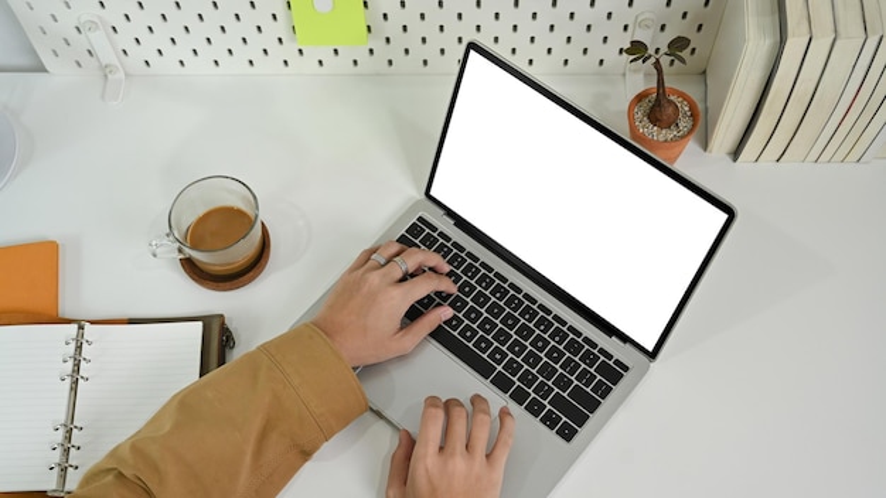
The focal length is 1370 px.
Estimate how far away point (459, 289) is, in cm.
140.4
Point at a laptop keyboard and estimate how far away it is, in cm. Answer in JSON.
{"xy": [517, 338], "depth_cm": 137.5}
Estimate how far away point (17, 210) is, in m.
1.484
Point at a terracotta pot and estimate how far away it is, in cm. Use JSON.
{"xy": [657, 145], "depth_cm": 141.5}
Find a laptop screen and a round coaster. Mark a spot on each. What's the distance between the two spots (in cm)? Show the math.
Laptop screen: pixel (572, 201), depth: about 135.1 cm
Round coaster: pixel (232, 278), depth: about 142.2 cm
Offset across the image: about 35.4 cm
Depth offset = 142.2 - 135.1 = 7.1 cm
Straight-line distance = sqrt(offset across the image^2 + depth offset^2) = sqrt(35.4^2 + 7.1^2) = 36.1 cm
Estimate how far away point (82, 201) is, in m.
1.490
